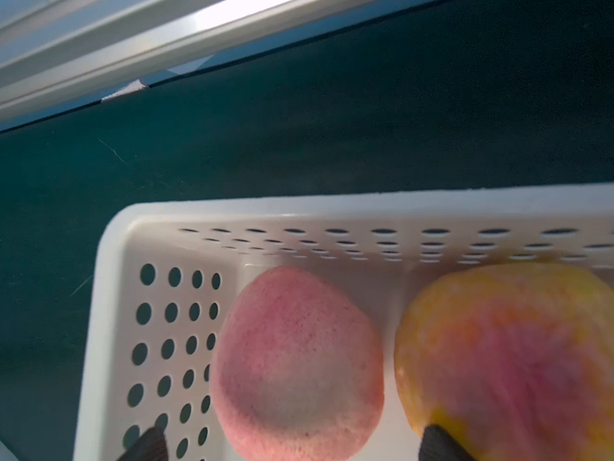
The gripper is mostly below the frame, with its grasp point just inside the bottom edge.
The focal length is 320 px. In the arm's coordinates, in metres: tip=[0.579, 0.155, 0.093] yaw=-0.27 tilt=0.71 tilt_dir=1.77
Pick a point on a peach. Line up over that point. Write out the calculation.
Peach: at (295, 365)
Where the gripper would land: (299, 441)
Offset right in the picture ≈ -0.002 m
Offset up in the picture ≈ 0.021 m
Picture right, in the arm's axes = (cos(yaw), sin(yaw)) = (cos(-0.27), sin(-0.27)) = (0.964, -0.267)
Picture up, in the arm's axes = (-sin(yaw), cos(yaw)) = (0.267, 0.964)
Move = offset right * picture right + offset up * picture up = -0.002 * (0.964, -0.267) + 0.021 * (0.267, 0.964) = (0.004, 0.021) m
Goal = tip + move = (0.579, 0.155) + (0.004, 0.021) = (0.583, 0.176) m
Distance to move = sqrt(0.004^2 + 0.021^2) = 0.021 m
Lined up already (within 0.02 m)? 0.021 >= 0.02, so no
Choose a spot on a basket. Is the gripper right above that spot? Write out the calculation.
Basket: at (100, 356)
Where the gripper would land: (299, 441)
Offset right in the picture ≈ -0.071 m
Offset up in the picture ≈ 0.023 m
Picture right, in the arm's axes = (cos(yaw), sin(yaw)) = (cos(-0.27), sin(-0.27)) = (0.964, -0.267)
Picture up, in the arm's axes = (-sin(yaw), cos(yaw)) = (0.267, 0.964)
Move = offset right * picture right + offset up * picture up = -0.071 * (0.964, -0.267) + 0.023 * (0.267, 0.964) = (-0.062, 0.041) m
Goal = tip + move = (0.579, 0.155) + (-0.062, 0.041) = (0.517, 0.196) m
Distance to move = sqrt((-0.062)^2 + 0.041^2) = 0.074 m
Lined up (within 0.02 m)? 0.074 >= 0.02, so no
